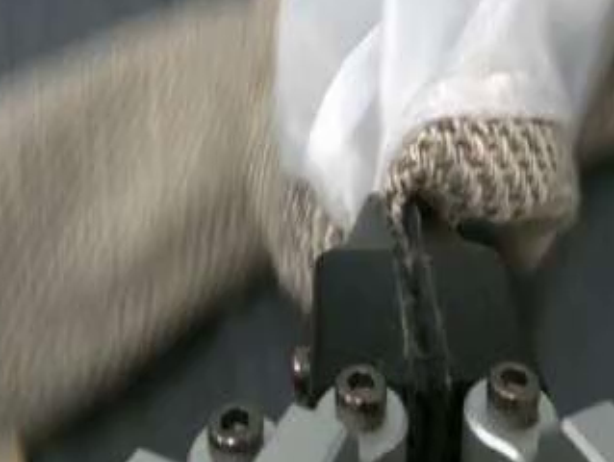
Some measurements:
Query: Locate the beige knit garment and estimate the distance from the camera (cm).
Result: (484, 170), 14.0 cm
